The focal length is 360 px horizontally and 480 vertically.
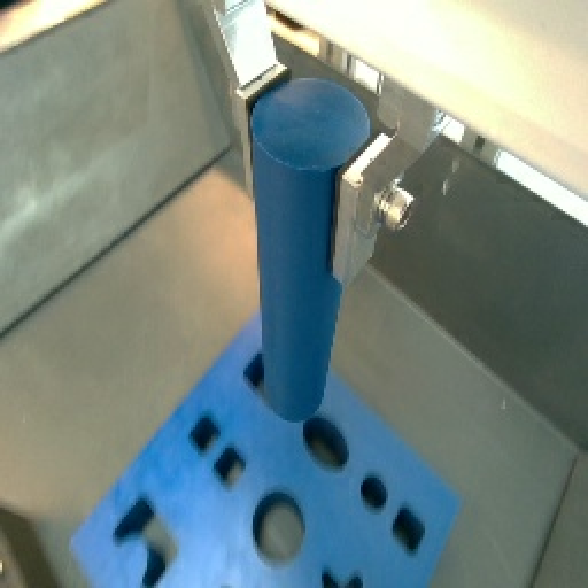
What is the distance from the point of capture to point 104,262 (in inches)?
18.68

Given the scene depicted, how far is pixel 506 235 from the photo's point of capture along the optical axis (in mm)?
320

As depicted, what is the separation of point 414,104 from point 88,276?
468 millimetres

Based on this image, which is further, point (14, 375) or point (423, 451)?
point (14, 375)

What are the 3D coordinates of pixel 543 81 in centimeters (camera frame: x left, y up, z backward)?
(-4.5, 2.8, -6.3)

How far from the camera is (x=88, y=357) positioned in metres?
0.414

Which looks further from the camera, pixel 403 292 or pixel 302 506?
pixel 403 292

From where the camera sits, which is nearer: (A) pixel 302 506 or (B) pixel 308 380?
(B) pixel 308 380

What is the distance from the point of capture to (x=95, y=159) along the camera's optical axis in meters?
0.471

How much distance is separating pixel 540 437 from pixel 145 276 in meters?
0.477

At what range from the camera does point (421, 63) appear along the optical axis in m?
0.076

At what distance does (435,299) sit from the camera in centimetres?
41.7

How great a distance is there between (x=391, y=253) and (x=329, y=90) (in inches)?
12.83

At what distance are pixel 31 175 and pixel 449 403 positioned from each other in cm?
53.1

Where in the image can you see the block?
(164,494)

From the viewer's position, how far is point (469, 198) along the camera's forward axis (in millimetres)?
328

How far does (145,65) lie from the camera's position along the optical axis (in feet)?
1.612

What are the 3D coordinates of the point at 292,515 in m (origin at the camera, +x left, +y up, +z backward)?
(-0.005, -0.155, -0.332)
